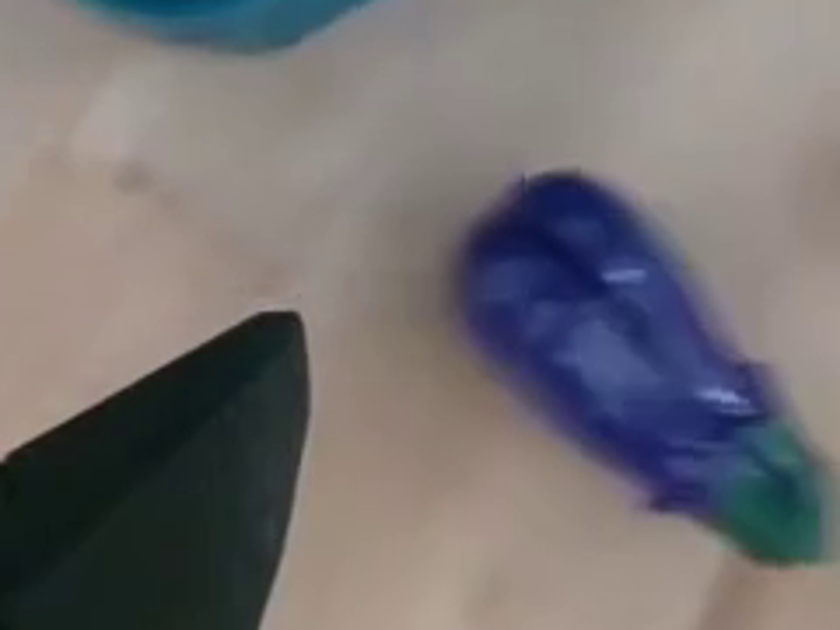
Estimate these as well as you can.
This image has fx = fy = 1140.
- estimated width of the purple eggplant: 0.026 meters
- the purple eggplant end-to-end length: 0.075 meters
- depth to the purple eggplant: 0.170 meters
